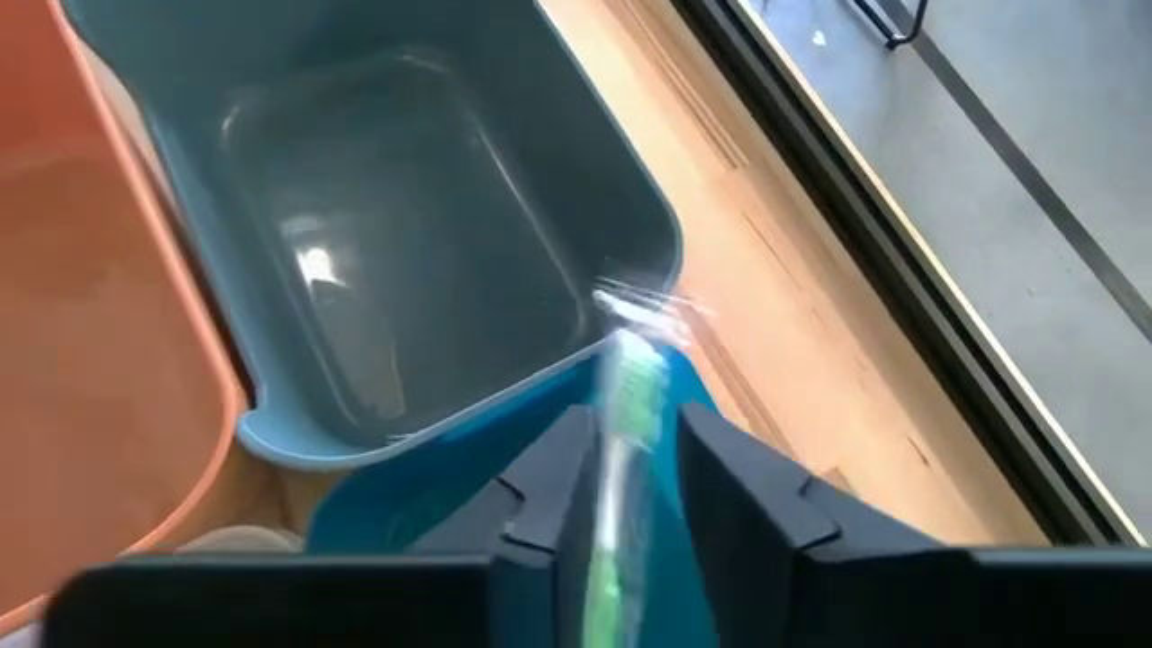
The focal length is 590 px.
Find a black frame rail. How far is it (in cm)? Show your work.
Location: (1077, 519)
Opposite edges: (877, 291), (925, 256)
Apparent size = √((925 − 877)² + (291 − 256)²) = 59 px
True size ≈ 2.7 cm
Distance from the camera = focal length × true size / apparent size = 590 × 2.7 / 59 = 27.0 cm
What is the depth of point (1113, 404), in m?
1.309
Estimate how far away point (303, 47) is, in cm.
25.9
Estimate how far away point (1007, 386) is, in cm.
26.7
